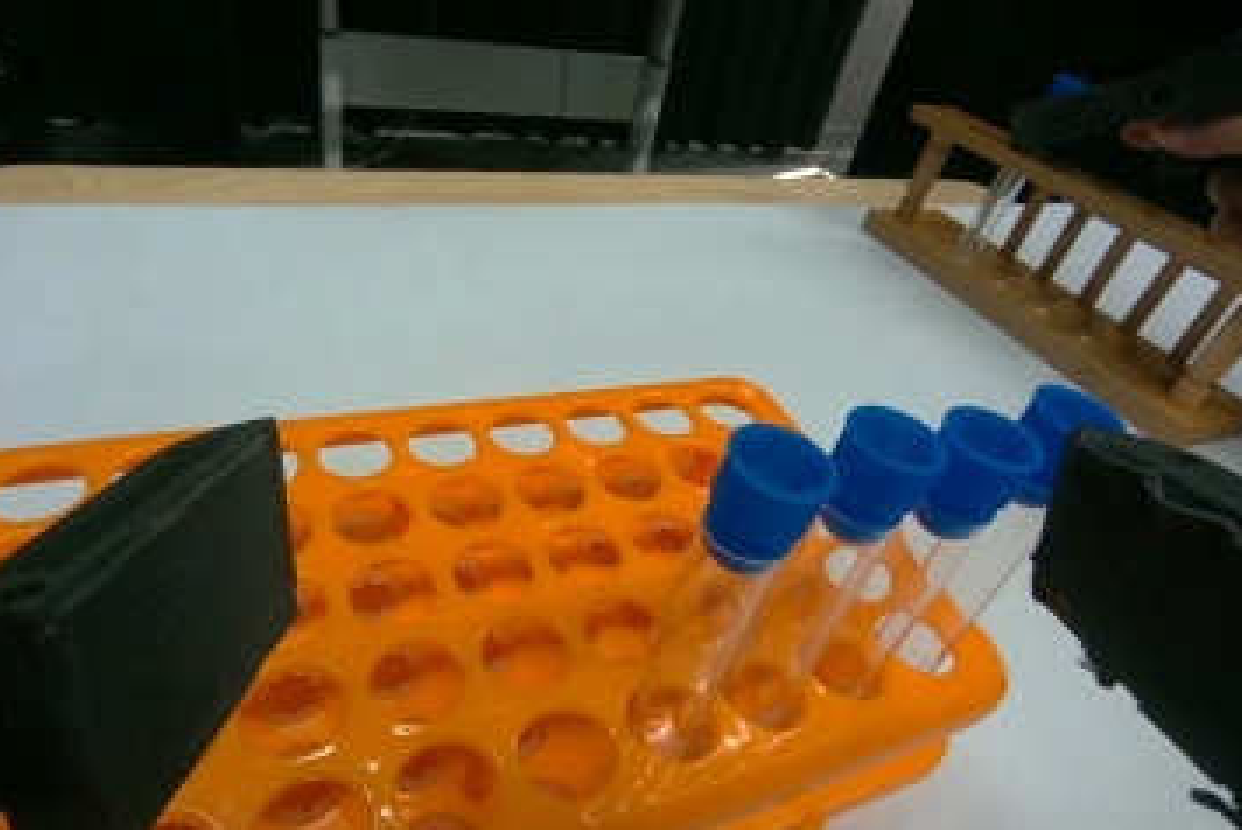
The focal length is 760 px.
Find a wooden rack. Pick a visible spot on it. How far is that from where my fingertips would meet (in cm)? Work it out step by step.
Where the fingertips would meet: pixel (656, 472), depth: about 11.4 cm
Wooden rack: pixel (1156, 383), depth: about 38.9 cm
Forward = object depth - fingertip depth = 38.9 - 11.4 = 27.5 cm
Right of the fingertips: about 28.2 cm
Down from the fingertips: about -2.7 cm
Total distance = sqrt(forward^2 + right^2 + down^2) = sqrt(27.5^2 + 28.2^2 + (-2.7)^2) = 39.5 cm
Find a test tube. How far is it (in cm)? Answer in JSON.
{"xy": [774, 481], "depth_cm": 11.3}
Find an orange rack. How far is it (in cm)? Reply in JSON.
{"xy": [495, 516], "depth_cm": 18.8}
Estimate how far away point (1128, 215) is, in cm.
37.6
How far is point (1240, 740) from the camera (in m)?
0.064
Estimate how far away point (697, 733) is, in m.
0.148
